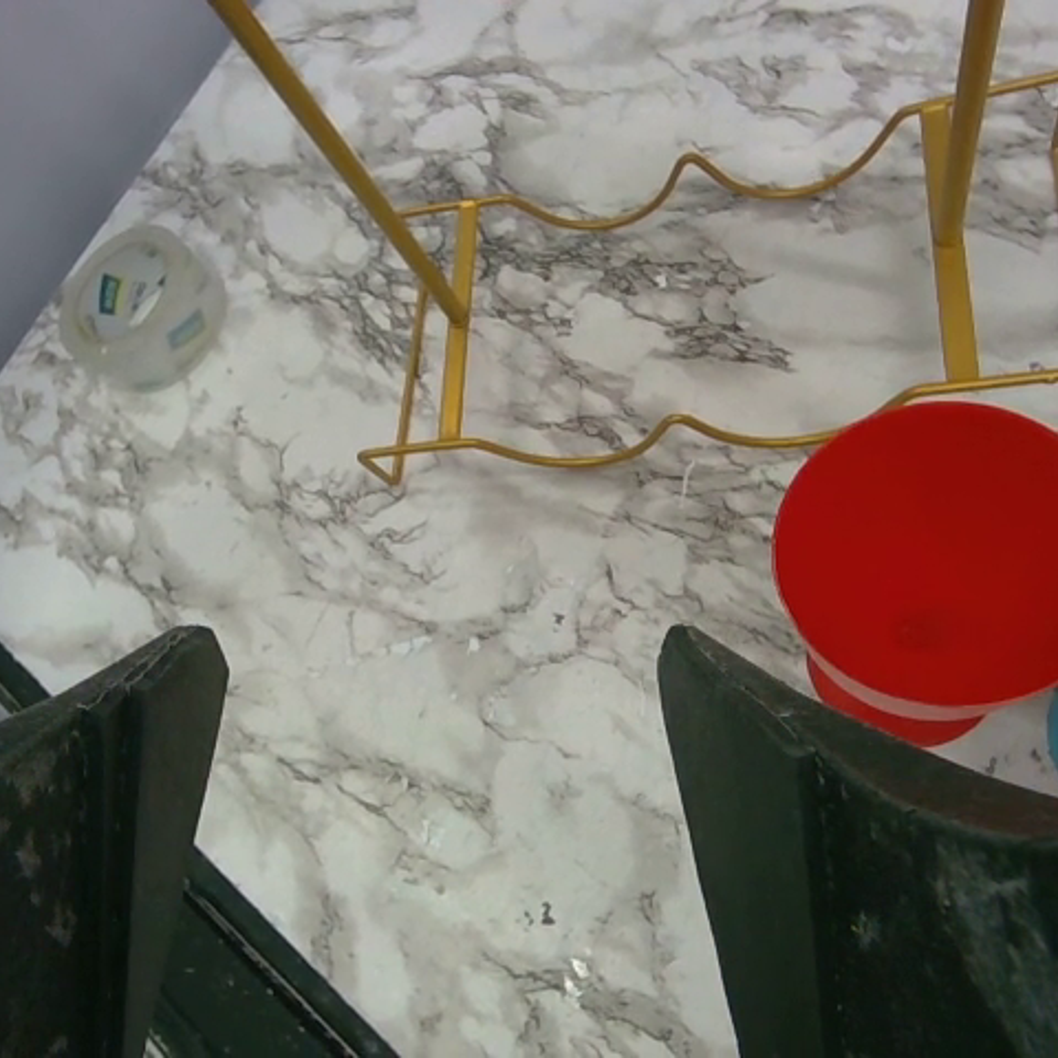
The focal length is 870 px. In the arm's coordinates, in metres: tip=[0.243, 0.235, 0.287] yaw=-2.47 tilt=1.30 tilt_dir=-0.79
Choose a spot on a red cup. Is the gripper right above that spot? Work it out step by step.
Red cup: at (955, 552)
Where the gripper would land: (695, 805)
Error right in the image ≈ 0.106 m
Error up in the image ≈ 0.060 m
Image right, in the arm's axes = (cos(yaw), sin(yaw)) = (cos(-2.47), sin(-2.47)) = (-0.783, -0.622)
Image up, in the arm's axes = (-sin(yaw), cos(yaw)) = (0.622, -0.783)
Move = error right * image right + error up * image up = 0.106 * (-0.783, -0.622) + 0.060 * (0.622, -0.783) = (-0.046, -0.113) m
Goal = tip + move = (0.243, 0.235) + (-0.046, -0.113) = (0.197, 0.122) m
Length of the move = sqrt((-0.046)^2 + (-0.113)^2) = 0.122 m
Lined up (within 0.02 m)? 0.122 >= 0.02, so no
